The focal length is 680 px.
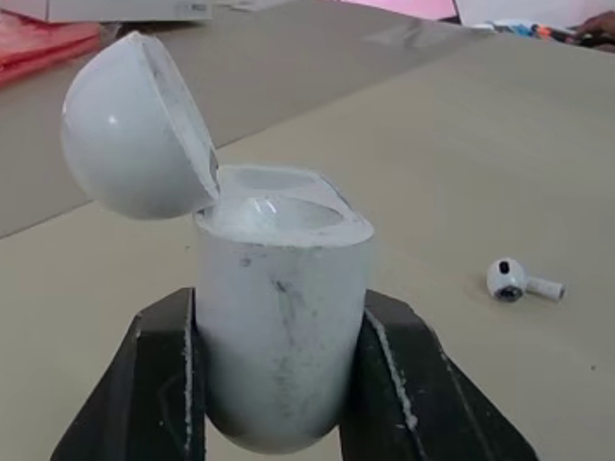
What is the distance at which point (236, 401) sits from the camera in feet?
0.257

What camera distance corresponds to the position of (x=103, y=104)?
2.95 inches

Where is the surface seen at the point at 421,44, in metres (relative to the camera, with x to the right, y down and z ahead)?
(0.093, -0.155, 0.594)

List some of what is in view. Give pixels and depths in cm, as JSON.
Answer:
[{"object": "open white case", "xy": [284, 328], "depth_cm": 7.4}]

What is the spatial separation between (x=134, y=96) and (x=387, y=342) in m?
0.039

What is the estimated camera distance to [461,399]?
0.234 feet

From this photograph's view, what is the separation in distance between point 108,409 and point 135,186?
0.026m

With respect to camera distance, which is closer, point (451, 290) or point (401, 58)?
point (451, 290)

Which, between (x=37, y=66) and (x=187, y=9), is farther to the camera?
(x=187, y=9)

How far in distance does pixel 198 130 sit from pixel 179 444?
38 mm

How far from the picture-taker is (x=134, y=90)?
0.244ft

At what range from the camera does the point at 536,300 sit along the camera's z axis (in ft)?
0.828

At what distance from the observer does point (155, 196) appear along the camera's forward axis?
0.079m

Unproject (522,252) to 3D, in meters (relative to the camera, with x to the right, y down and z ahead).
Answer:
(0.083, 0.009, 0.279)

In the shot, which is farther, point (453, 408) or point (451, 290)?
point (451, 290)

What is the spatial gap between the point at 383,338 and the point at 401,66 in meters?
0.477

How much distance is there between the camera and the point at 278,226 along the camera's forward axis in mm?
79

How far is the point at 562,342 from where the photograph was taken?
23.1 centimetres
